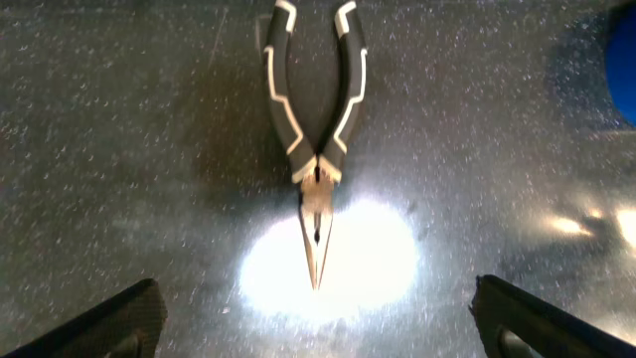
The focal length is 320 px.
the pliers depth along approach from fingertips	91 millimetres
